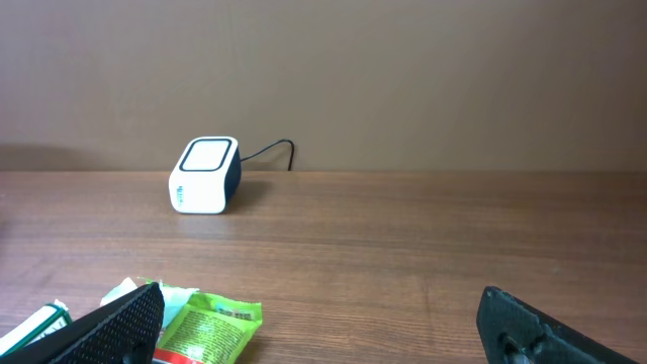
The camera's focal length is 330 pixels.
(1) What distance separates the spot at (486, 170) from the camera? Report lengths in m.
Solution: 0.599
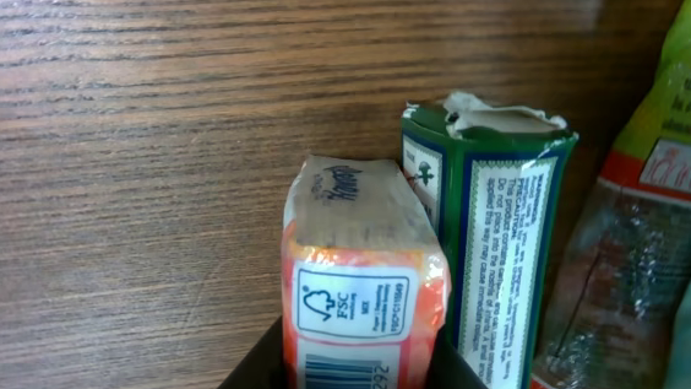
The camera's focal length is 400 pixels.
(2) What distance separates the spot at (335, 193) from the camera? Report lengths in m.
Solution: 0.077
